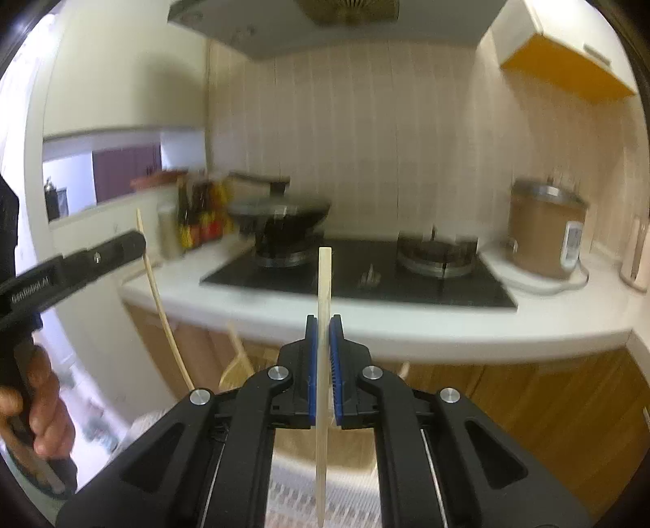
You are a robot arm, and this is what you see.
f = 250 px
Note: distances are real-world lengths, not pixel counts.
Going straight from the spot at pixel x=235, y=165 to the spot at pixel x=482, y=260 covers 1008 millimetres.
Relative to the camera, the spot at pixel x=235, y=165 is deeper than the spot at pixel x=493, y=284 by 507 millimetres.
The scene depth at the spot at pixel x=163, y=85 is 638 millimetres.
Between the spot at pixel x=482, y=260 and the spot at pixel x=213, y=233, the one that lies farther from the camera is the spot at pixel x=213, y=233.
